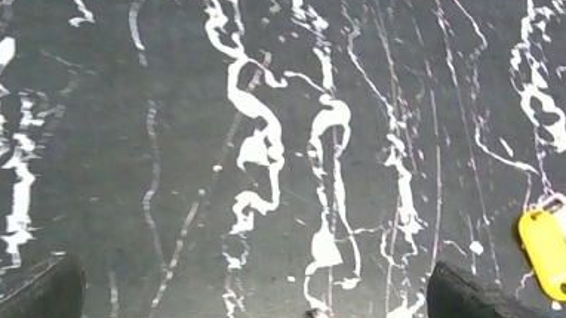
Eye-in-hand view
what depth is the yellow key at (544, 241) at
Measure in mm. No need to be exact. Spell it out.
two hundred ninety-six millimetres
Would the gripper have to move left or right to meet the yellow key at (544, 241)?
right
